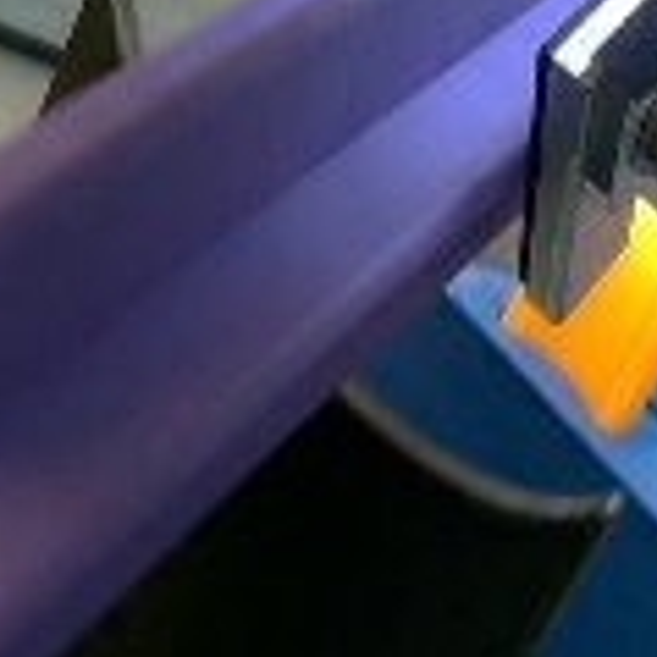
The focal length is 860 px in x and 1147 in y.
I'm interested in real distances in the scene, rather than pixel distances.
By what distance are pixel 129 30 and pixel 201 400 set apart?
79mm

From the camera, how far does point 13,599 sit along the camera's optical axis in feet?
0.307

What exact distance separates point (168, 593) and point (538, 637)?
0.212 ft

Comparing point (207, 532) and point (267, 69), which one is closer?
point (267, 69)

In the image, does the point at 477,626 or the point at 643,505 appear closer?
the point at 477,626

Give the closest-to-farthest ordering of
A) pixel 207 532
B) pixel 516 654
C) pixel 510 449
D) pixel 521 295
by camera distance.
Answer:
pixel 516 654, pixel 207 532, pixel 510 449, pixel 521 295

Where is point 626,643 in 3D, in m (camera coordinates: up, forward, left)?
(-0.067, 0.235, -0.084)

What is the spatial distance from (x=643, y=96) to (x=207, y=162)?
5.4 cm

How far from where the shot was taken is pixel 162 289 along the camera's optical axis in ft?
0.360

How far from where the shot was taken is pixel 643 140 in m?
0.105

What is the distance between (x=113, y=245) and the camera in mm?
105

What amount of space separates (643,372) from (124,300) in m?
0.200

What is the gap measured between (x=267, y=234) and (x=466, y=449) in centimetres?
16.0

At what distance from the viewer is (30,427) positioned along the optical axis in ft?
0.330

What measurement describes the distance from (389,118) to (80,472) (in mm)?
57

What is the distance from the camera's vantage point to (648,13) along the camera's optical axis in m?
0.100

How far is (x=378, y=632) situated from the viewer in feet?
0.422

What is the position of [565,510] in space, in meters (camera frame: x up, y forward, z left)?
(-0.019, 0.116, -0.033)

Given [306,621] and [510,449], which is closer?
[306,621]

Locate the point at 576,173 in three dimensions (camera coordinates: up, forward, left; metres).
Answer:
(0.015, 0.109, -0.032)

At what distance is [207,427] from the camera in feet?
0.338

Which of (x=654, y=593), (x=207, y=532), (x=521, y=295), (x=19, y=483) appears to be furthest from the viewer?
(x=521, y=295)

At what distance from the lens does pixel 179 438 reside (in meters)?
0.102
